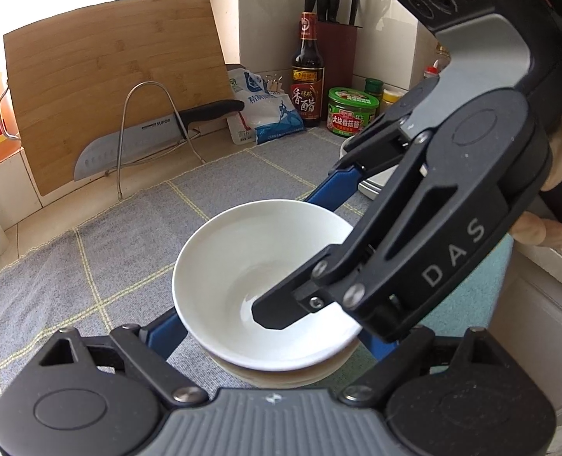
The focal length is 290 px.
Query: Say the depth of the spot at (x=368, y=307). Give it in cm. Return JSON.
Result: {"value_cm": 6.5}
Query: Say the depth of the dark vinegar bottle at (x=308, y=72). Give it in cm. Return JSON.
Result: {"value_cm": 50.7}
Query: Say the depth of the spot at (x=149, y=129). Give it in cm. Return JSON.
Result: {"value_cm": 37.4}
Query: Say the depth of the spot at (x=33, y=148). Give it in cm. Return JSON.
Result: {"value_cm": 26.3}
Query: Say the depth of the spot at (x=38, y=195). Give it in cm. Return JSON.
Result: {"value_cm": 34.7}
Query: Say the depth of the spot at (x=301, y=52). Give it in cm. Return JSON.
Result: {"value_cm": 49.4}
